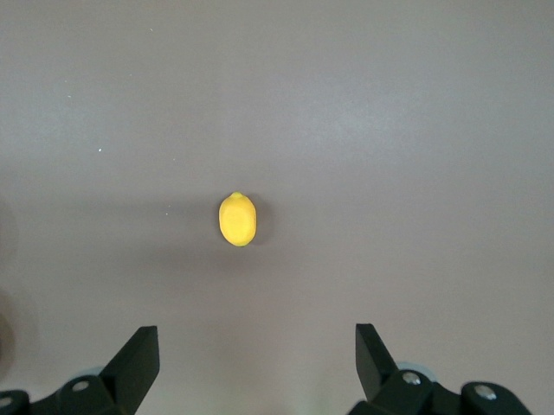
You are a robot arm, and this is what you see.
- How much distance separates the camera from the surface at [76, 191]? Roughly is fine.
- Roughly 60 centimetres from the viewpoint.
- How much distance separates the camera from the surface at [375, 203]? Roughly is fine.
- Roughly 58 centimetres from the viewpoint.
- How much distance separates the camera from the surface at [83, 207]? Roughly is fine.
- Roughly 60 centimetres from the viewpoint.
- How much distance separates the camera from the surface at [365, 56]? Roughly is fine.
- Roughly 54 centimetres from the viewpoint.
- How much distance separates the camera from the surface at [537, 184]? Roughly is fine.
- Roughly 56 centimetres from the viewpoint.
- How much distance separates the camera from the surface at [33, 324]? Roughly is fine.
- Roughly 64 centimetres from the viewpoint.
